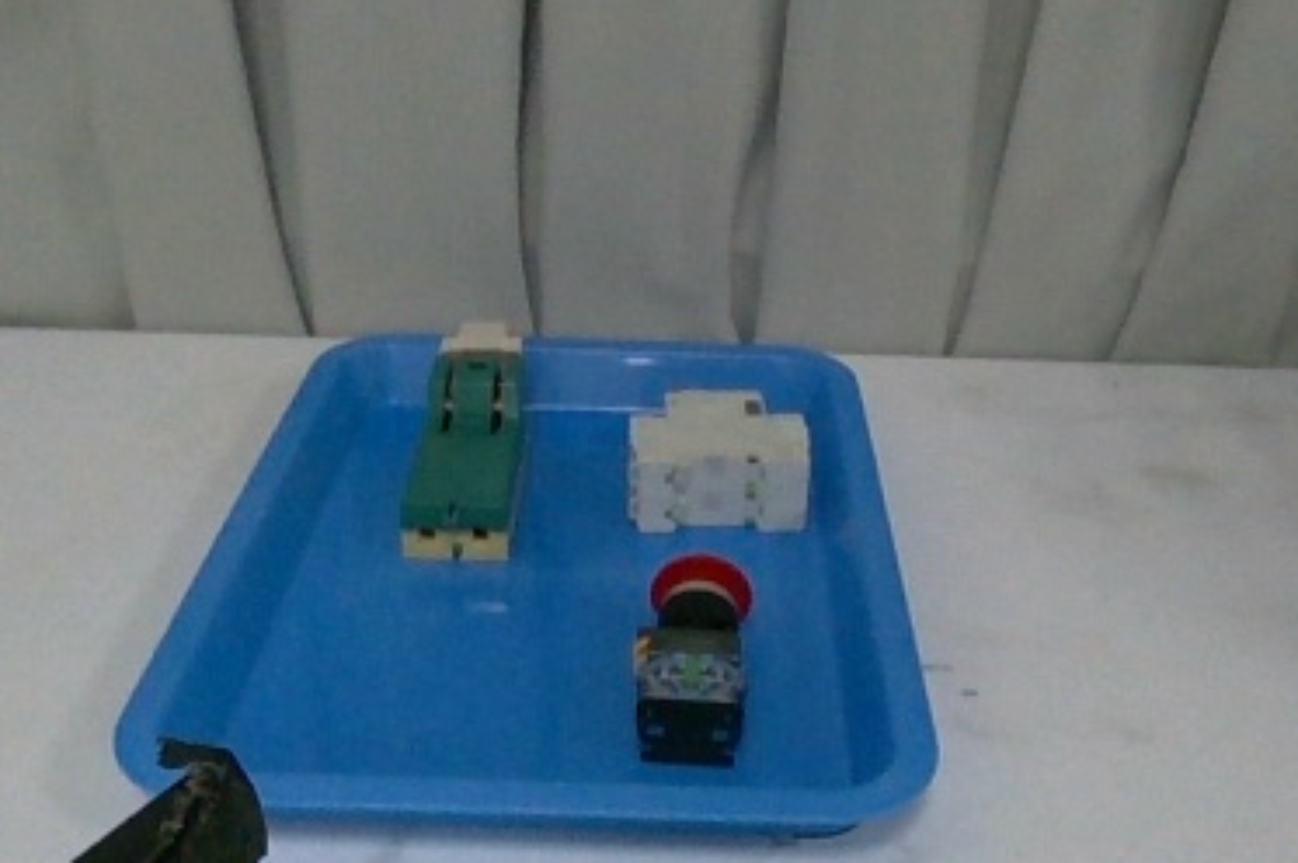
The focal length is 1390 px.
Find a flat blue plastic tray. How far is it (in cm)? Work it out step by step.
Location: (307, 638)
Opposite edges: (203, 570), (902, 598)
Size in the image = √((902 - 203)² + (598 - 570)²) = 700 px
Actual size ≈ 26.0 cm
Depth = focal length · actual size / size in the image = 1390 · 26.0 / 700 = 51.6 cm
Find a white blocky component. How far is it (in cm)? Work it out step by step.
Location: (715, 461)
Opposite edges: (631, 461), (809, 461)
Size in the image = 809 - 631 = 178 px
Actual size ≈ 7.5 cm
Depth = focal length · actual size / size in the image = 1390 · 7.5 / 178 = 58.6 cm
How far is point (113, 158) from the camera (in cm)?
68.3
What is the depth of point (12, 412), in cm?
68.3
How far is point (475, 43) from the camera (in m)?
0.648
